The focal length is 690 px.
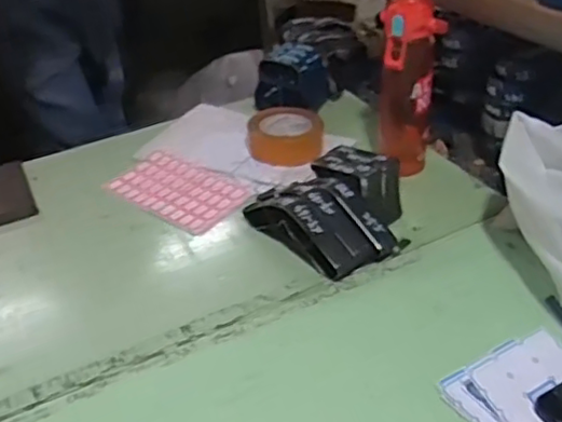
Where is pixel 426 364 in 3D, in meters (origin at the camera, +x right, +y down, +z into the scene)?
(0.156, 0.164, 0.726)

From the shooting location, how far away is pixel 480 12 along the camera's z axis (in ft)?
3.071

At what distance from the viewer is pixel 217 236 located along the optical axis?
0.943 meters

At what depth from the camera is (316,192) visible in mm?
892

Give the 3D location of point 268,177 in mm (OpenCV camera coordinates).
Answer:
(-18, -50, 1049)

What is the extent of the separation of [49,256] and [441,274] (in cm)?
52.2

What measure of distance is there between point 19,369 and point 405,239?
19.58 inches

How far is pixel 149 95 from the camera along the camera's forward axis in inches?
80.54

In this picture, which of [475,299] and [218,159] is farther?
[218,159]

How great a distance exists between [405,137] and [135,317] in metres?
0.472

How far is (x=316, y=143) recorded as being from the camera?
1.084 meters

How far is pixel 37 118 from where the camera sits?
4.843 feet

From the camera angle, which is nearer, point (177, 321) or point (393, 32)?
point (177, 321)

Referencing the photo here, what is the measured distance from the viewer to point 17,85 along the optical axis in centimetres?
142.1

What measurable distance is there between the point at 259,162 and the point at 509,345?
1.670ft

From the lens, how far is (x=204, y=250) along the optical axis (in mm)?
924

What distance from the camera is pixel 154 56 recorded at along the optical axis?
6.983 ft

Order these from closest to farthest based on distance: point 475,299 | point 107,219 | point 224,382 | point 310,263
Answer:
point 224,382, point 475,299, point 310,263, point 107,219

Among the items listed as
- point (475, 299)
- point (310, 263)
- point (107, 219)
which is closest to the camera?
point (475, 299)

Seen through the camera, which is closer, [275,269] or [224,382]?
[224,382]

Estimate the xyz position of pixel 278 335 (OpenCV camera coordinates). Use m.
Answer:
(-0.001, 0.138, 0.764)

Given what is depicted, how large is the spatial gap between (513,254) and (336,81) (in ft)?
1.659

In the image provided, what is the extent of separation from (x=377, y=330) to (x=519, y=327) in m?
0.159
